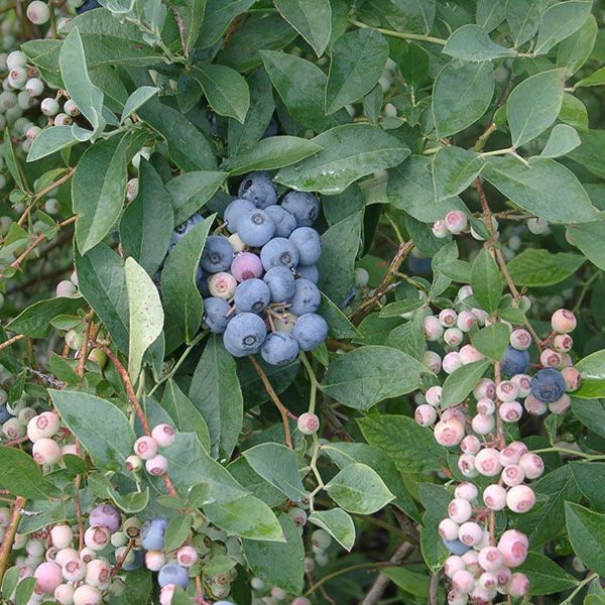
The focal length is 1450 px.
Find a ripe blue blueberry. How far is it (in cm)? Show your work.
Position in the image: (244, 334)
Endpoints: (231, 354), (257, 316)
Size in pixels = √((257 - 231)² + (354 - 316)²) = 46 px
Actual size ≈ 1.6 cm
Distance = focal length · actual size / size in pixels = 1450 · 1.6 / 46 = 50.4 cm
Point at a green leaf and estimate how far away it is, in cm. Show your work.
Position in the image: (184, 286)
Endpoints: (172, 350), (196, 225)
Size in pixels = √((196 - 172)² + (350 - 225)²) = 127 px
Actual size ≈ 4.5 cm
Distance = focal length · actual size / size in pixels = 1450 · 4.5 / 127 = 51.4 cm
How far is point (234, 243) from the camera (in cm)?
52.5
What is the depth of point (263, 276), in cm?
51.4
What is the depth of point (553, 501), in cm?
55.8
